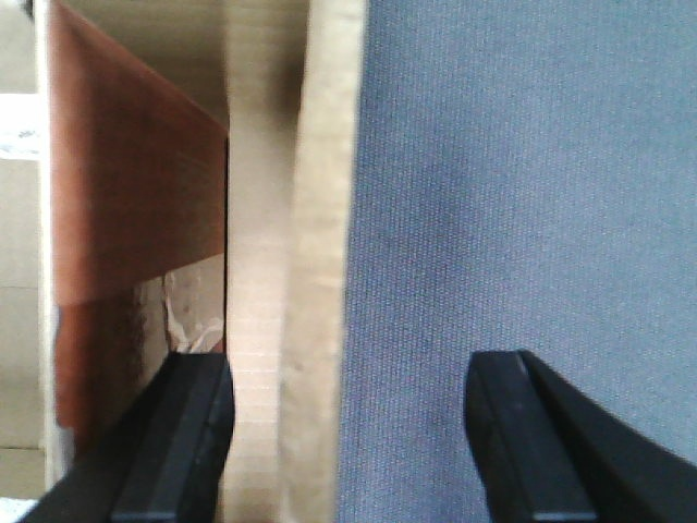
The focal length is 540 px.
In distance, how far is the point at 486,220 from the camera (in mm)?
267

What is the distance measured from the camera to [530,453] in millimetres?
81

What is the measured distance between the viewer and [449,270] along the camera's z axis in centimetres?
26.8

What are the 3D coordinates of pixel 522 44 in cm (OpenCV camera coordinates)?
(8.3, -9.5, 26.0)

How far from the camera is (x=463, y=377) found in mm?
272

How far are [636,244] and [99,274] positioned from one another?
9.86 inches

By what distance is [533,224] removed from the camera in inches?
10.49

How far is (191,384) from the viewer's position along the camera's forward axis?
97mm

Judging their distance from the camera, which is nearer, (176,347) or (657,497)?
(657,497)

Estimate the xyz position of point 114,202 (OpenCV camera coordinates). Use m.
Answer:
(-0.044, -0.008, 0.103)

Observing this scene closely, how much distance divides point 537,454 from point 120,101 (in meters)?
0.09

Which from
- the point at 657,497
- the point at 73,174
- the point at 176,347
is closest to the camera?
the point at 657,497

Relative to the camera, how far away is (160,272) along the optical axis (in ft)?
0.44

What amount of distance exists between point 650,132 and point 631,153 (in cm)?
1.3

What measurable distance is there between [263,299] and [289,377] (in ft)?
0.64

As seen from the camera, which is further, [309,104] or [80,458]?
[80,458]

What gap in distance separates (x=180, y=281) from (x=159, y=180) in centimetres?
3.6

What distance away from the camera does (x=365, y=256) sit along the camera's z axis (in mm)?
266

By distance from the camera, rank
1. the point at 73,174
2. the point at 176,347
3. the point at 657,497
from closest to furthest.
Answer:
the point at 657,497, the point at 73,174, the point at 176,347

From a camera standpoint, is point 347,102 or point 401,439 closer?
point 347,102

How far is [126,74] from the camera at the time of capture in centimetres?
10.5

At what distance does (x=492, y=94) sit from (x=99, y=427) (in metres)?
0.23

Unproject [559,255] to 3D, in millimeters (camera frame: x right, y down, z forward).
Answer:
(103, 6, 268)
